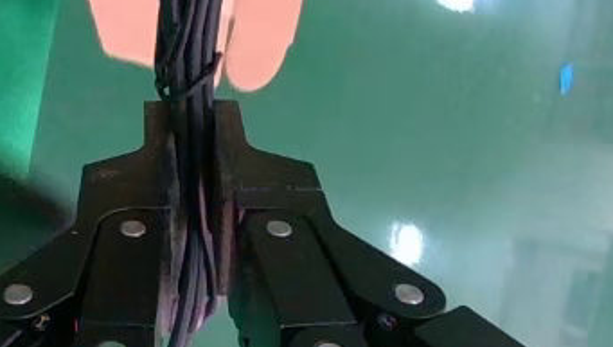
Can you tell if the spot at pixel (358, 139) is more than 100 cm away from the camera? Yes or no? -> no
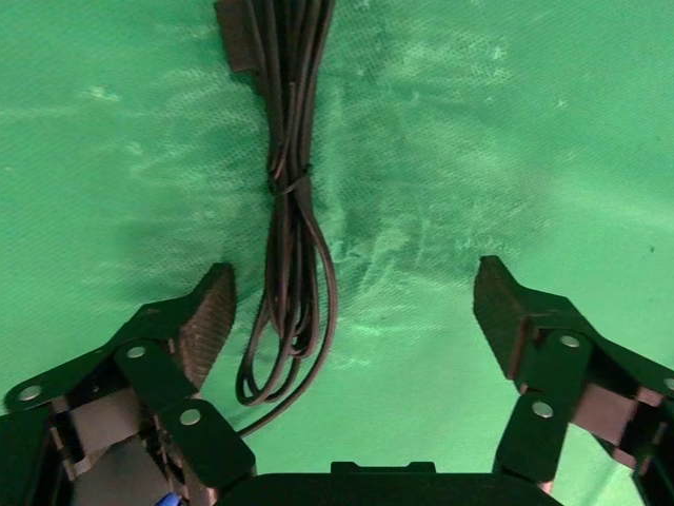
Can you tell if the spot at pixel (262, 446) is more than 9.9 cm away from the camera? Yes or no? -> yes
